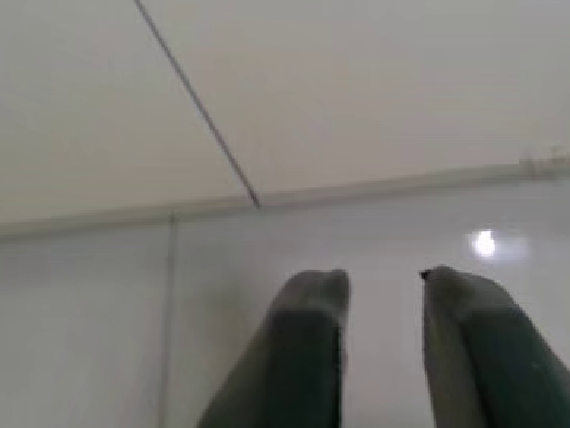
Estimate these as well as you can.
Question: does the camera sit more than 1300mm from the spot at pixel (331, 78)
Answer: no

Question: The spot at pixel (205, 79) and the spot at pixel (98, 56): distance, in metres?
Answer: approx. 0.091m

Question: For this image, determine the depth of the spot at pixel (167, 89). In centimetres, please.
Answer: approx. 56.4cm

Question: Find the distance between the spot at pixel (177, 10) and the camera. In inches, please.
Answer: approx. 18.7in

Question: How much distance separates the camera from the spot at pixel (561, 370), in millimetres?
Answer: approx. 65mm

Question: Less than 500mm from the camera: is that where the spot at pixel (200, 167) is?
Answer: no

